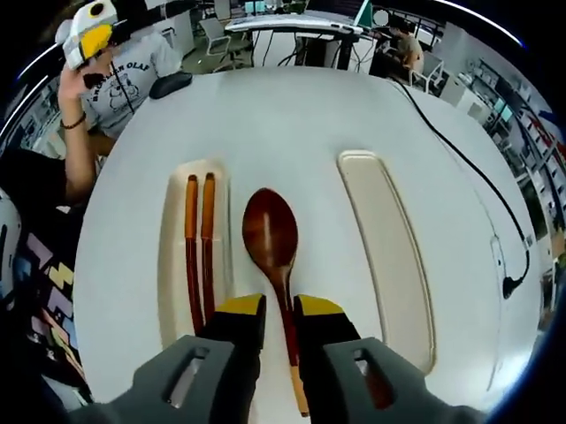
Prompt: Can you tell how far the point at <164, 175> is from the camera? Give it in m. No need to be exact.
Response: 0.17 m

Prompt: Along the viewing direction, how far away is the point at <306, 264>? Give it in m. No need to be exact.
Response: 0.13 m

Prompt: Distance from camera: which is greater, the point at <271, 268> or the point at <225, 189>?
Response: The point at <225, 189>

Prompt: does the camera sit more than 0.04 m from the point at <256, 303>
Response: Yes

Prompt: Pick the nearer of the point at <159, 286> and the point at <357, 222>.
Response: The point at <159, 286>

